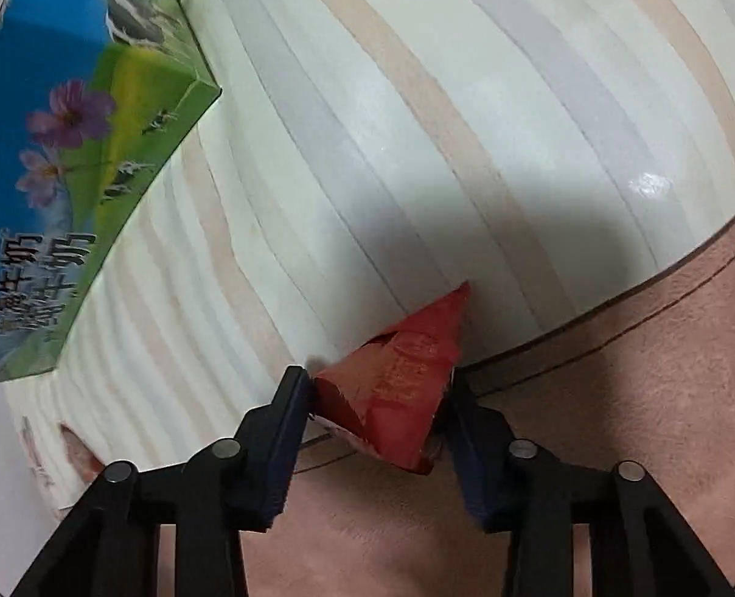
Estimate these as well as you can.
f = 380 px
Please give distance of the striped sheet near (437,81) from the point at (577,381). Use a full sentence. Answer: In the real scene, the striped sheet near (437,81) and the point at (577,381) are separated by 10.6 cm, point to point.
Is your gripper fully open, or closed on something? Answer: Closed on a red object
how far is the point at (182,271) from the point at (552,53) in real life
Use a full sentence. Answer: The distance separating the point at (552,53) and the point at (182,271) is roughly 17.2 cm.
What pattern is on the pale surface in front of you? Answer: Wavy stripes
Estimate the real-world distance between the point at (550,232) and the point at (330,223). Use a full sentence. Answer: The direct distance between the point at (550,232) and the point at (330,223) works out to 6.9 cm.
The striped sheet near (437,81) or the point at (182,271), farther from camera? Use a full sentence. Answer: Looking at the striped sheet near (437,81) and the point at (182,271), the one further back is the point at (182,271).
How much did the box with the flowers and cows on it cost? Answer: Can't tell from the photo
